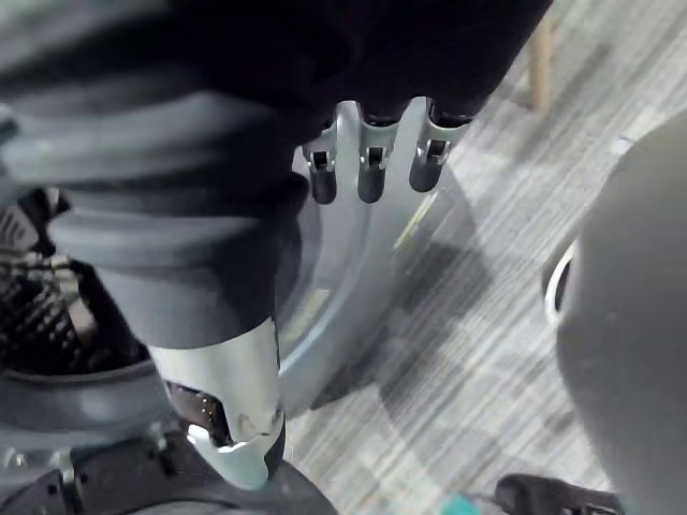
Checking: how far is pixel column 638, row 378 from my camera right now?
A: 43.9 cm
B: 27.8 cm
C: 11.2 cm
D: 17.6 cm
D: 17.6 cm
Checking: how far is pixel column 422, row 171 from my camera right now?
A: 15.9 cm
B: 23.9 cm
C: 10.6 cm
D: 7.0 cm
A: 15.9 cm
Checking: how far is pixel column 56, row 484 from my camera right now?
A: 44.5 cm
B: 27.2 cm
B: 27.2 cm
